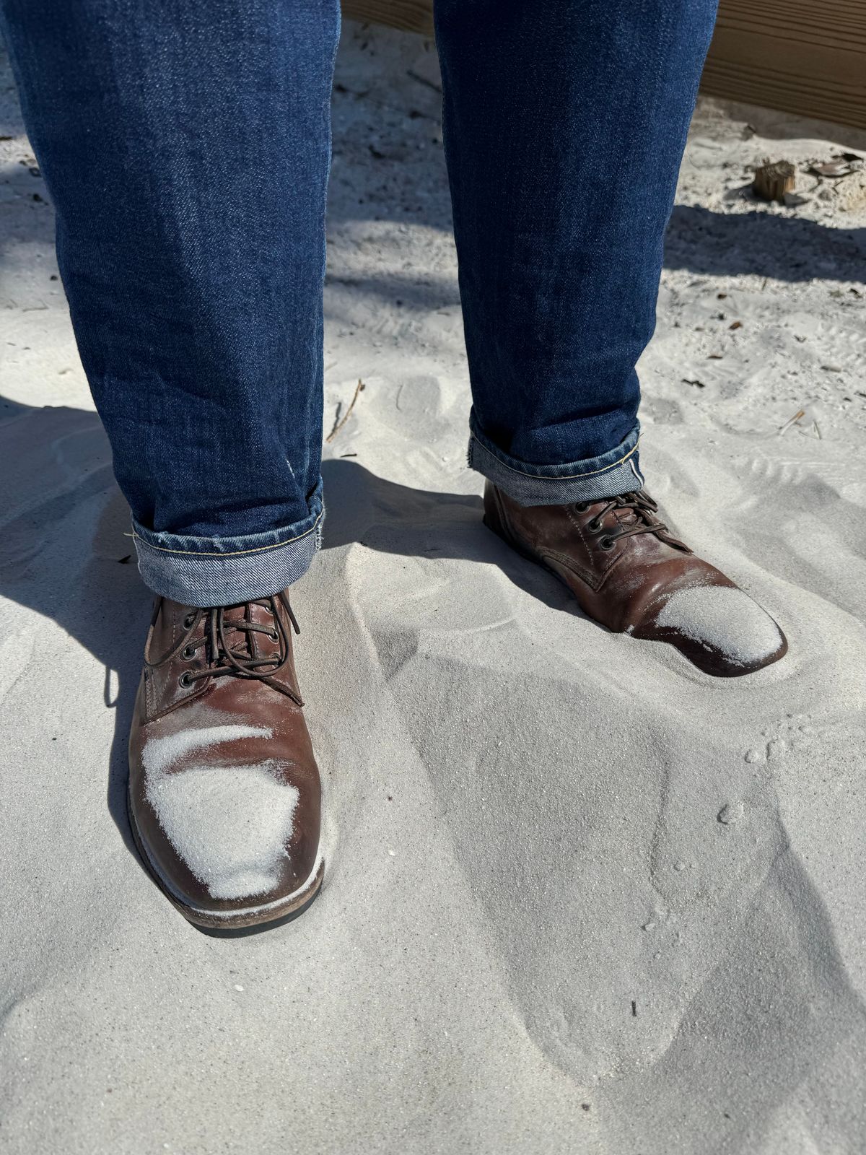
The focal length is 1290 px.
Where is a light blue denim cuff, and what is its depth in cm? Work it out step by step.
Position in the image: (228, 560)
Edges: (142, 574), (317, 546)
Apparent size = sqrt((317 - 142)^2 + (574 - 546)^2) = 177 px
Actual size ≈ 11.1 cm
Depth = focal length * actual size / apparent size = 1290 * 11.1 / 177 = 80.9 cm
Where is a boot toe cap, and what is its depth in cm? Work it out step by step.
Position in the image: (719, 629)
Edges: (658, 610), (785, 650)
Apparent size = sqrt((785 - 658)^2 + (650 - 610)^2) = 133 px
Actual size ≈ 8.9 cm
Depth = focal length * actual size / apparent size = 1290 * 8.9 / 133 = 86.3 cm
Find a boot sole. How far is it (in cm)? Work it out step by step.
Position in the image: (232, 916)
Edges: (147, 870), (299, 914)
Apparent size = sqrt((299 - 147)^2 + (914 - 870)^2) = 158 px
Actual size ≈ 9.1 cm
Depth = focal length * actual size / apparent size = 1290 * 9.1 / 158 = 74.3 cm
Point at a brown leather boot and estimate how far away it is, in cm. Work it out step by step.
Position in the image: (225, 765)
Edges: (211, 610), (237, 927)
Apparent size = sqrt((237 - 211)^2 + (927 - 610)^2) = 318 px
Actual size ≈ 19.2 cm
Depth = focal length * actual size / apparent size = 1290 * 19.2 / 318 = 77.9 cm
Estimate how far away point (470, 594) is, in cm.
92.2
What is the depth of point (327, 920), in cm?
75.2
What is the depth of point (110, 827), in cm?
78.7
